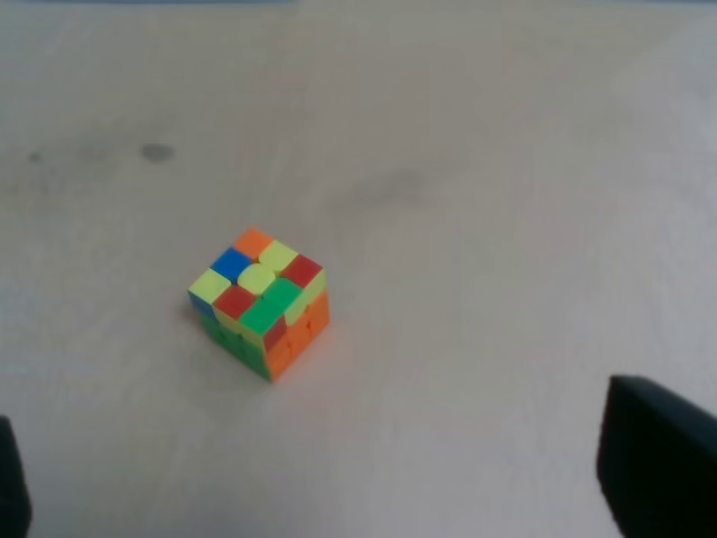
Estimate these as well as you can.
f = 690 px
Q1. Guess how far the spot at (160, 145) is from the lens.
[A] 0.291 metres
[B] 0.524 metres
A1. [B] 0.524 metres

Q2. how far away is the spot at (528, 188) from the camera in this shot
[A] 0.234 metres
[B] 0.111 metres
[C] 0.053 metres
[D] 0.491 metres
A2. [D] 0.491 metres

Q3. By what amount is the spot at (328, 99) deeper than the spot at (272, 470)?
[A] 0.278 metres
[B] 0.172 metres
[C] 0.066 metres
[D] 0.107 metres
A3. [B] 0.172 metres

